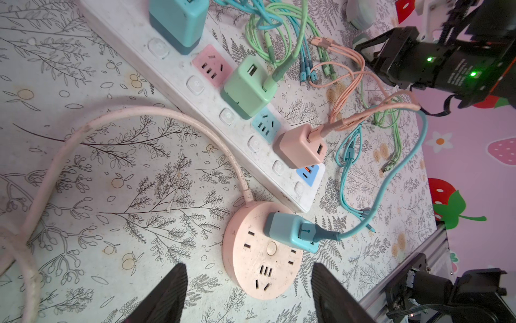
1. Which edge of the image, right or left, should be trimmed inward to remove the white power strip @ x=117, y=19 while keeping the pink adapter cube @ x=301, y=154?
left
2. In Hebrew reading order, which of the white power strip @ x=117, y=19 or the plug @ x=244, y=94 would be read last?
the white power strip
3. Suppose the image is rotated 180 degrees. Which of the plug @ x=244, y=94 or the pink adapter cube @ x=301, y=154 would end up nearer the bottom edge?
the plug
